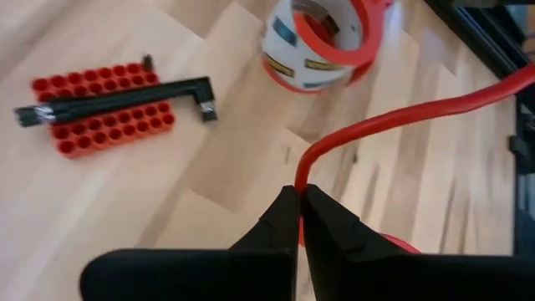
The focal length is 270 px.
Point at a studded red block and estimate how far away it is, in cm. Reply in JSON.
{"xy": [86, 136], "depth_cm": 14.9}
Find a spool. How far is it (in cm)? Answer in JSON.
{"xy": [322, 42], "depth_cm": 19.1}
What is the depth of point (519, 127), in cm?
43.1
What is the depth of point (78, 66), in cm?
16.9
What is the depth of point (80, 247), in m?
0.150
